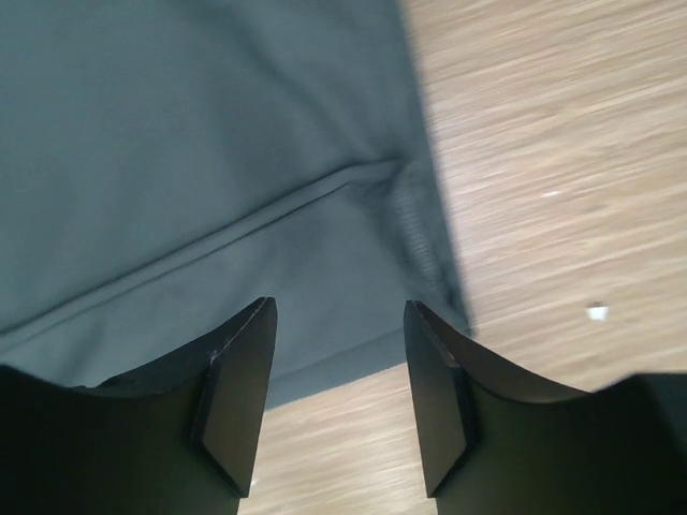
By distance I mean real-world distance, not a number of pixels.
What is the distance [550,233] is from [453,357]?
20.3cm

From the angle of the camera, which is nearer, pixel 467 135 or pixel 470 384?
pixel 470 384

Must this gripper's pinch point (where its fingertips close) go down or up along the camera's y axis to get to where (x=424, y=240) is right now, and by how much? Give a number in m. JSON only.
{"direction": "up", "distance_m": 0.028}

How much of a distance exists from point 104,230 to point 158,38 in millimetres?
110

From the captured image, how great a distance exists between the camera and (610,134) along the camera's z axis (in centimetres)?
24.4

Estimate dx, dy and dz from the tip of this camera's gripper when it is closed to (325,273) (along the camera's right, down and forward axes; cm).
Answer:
(-0.9, -0.8, 11.0)

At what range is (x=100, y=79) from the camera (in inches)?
8.60

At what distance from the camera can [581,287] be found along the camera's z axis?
272 millimetres

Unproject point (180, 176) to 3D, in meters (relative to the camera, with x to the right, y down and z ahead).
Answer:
(-0.093, -0.045, 0.236)

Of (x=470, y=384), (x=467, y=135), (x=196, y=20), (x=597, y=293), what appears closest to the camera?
(x=470, y=384)

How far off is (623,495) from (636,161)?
27.2cm

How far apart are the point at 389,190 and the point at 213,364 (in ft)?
0.588

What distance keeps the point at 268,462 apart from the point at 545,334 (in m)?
0.214

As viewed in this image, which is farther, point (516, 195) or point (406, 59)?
point (516, 195)

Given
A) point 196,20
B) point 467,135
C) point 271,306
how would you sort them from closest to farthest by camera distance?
point 271,306, point 196,20, point 467,135

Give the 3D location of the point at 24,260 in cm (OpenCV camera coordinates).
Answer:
(-18.9, 0.2, 24.5)

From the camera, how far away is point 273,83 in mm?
224

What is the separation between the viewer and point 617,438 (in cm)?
3.7

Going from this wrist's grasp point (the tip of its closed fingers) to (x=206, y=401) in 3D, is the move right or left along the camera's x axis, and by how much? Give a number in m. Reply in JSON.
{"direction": "left", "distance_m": 0.022}

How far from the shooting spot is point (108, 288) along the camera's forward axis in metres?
0.253

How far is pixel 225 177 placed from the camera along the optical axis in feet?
0.781

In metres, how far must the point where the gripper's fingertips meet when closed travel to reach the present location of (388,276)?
0.116

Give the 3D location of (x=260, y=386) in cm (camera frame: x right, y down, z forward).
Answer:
(-2.4, 3.7, 11.9)

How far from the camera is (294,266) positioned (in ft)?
0.841

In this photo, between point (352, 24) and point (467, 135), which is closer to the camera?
point (352, 24)

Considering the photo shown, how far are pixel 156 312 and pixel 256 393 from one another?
17.3 cm

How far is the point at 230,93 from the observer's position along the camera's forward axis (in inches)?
8.84
